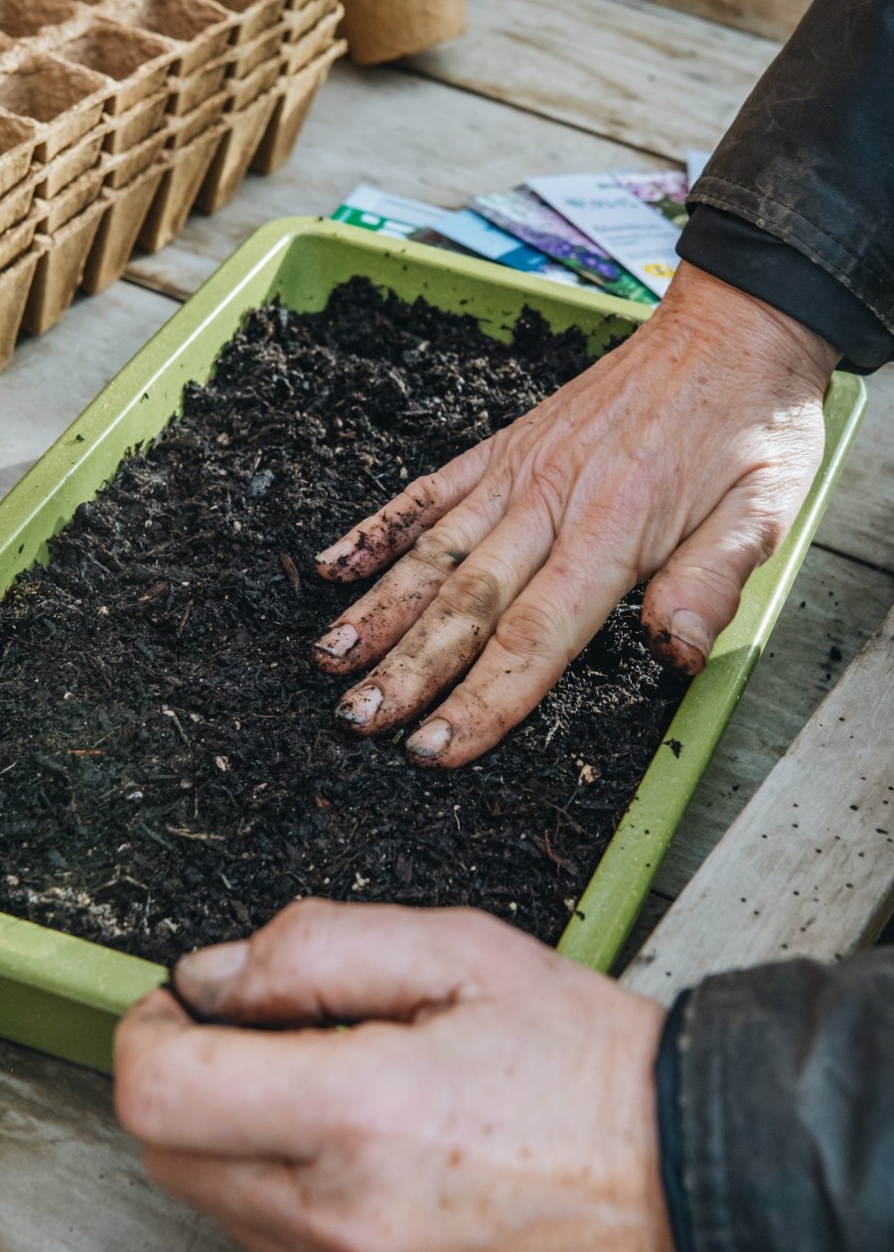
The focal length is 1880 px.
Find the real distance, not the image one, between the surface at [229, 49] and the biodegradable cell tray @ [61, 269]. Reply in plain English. It comes to 0.15 m.
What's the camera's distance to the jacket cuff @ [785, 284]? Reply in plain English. Depth: 0.77 m.
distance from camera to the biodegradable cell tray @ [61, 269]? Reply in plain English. The biodegradable cell tray @ [61, 269] sits about 0.87 m away.
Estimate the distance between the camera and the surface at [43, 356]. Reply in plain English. I'd say 0.88 m.
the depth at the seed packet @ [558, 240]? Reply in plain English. Close to 1.00 m.
